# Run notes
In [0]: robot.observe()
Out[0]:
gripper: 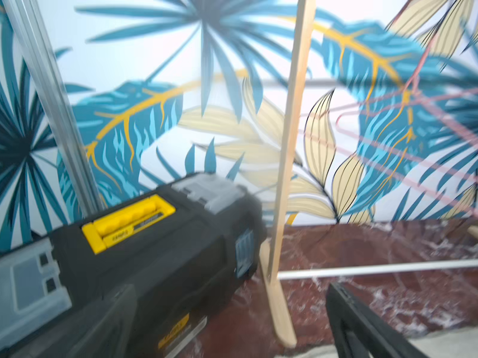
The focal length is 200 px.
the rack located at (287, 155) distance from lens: 0.292 m
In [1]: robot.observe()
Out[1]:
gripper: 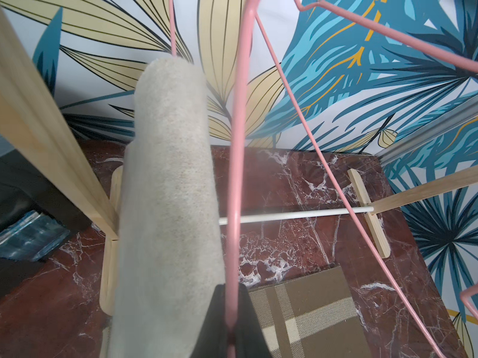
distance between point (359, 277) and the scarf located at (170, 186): 0.507 m
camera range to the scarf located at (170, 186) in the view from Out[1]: 0.133 m
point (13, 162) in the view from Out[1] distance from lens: 0.162 m
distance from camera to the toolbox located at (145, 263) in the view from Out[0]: 0.236 m
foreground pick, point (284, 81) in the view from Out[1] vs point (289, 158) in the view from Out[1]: point (284, 81) in the view from Out[1]
